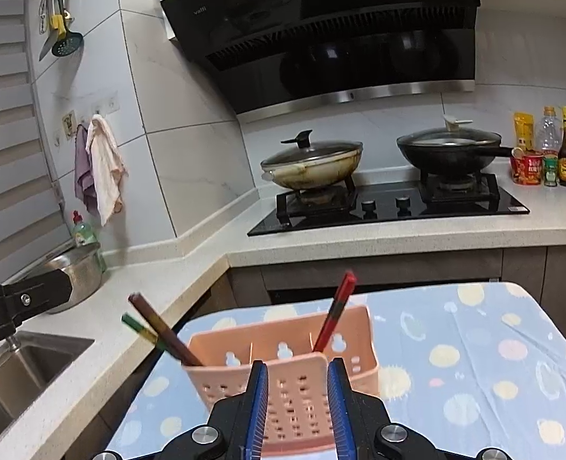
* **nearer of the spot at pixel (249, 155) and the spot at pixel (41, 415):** The spot at pixel (41, 415).
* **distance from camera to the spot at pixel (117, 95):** 0.80 m.
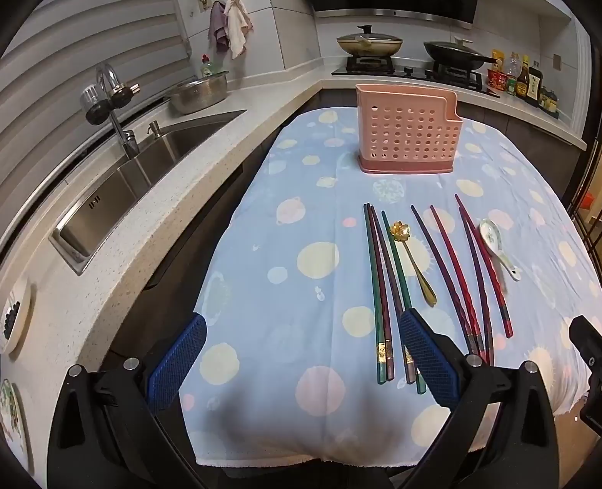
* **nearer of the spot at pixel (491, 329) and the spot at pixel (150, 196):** The spot at pixel (491, 329).
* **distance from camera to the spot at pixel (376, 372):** 0.19 m.
